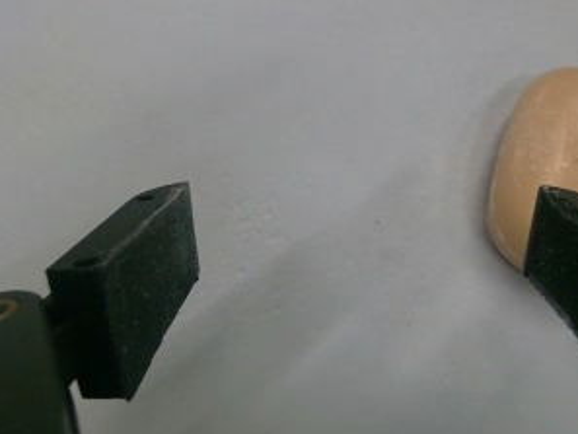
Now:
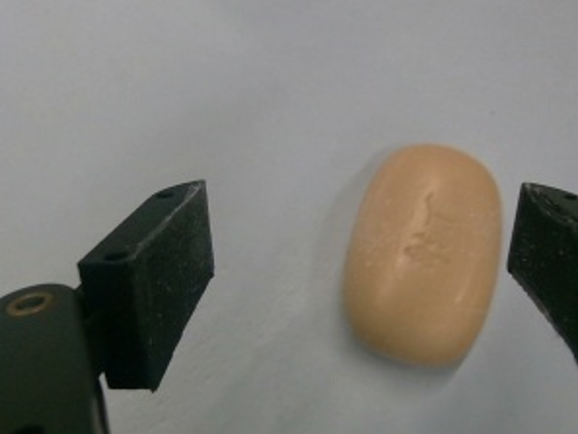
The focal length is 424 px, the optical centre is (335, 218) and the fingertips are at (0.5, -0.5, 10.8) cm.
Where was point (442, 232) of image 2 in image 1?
out of view
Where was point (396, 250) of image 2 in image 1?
[565, 158]
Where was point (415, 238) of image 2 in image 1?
out of view
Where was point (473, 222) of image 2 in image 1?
out of view
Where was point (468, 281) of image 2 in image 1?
out of view
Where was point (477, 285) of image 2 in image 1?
out of view
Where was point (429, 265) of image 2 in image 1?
out of view
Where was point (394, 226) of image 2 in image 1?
[560, 136]
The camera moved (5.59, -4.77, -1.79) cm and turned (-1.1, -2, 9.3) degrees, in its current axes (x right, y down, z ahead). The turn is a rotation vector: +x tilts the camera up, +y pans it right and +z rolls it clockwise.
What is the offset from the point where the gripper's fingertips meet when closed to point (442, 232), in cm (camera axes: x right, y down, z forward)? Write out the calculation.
Match in image 1: out of view, so can't triangulate
Depth ≈ 16.0 cm
Right of the camera = (x - centre x) × depth / focal length = (442 - 335) × 16.0 / 424 = 4.0 cm
Down from the camera = (y - centre y) × depth / focal length = (232 - 218) × 16.0 / 424 = 0.5 cm
Offset = (right, down, depth) - fingertips = (4.0, 0.5, 16.0) - (0.5, -0.5, 10.8) = (3.5, 1.0, 5.2) cm
Is that point where the fingertips would close? no
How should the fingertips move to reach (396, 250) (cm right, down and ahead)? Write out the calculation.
Match in image 1: (565, 158)
Lens distortion: small
Without the rotation = (565, 158) rotated by (1.1, 2, -9.3) degrees = (572, 110)
Disparity in x = 572 - 396 = 176 px
Pixels from centre = 572 - 335 = 237 px
Depth = (focal length × move right - pixels from centre × move ahead) / disparity = (424 × 5.59 - 237 × (-1.79)) / 176 = (2370.16 - (-424.23)) / 176 = 2794.39 / 176 = 15.9 cm
Right of the camera = (x - centre x) × depth / focal length = (396 - 335) × 15.9 / 424 = 2.3 cm
Down from the camera = (y - centre y) × depth / focal length = (250 - 218) × 15.9 / 424 = 1.2 cm
Offset = (right, down, depth) - fingertips = (2.3, 1.2, 15.9) - (0.5, -0.5, 10.8) = (1.8, 1.7, 5.1) cm
Is that point where the fingertips would close? no
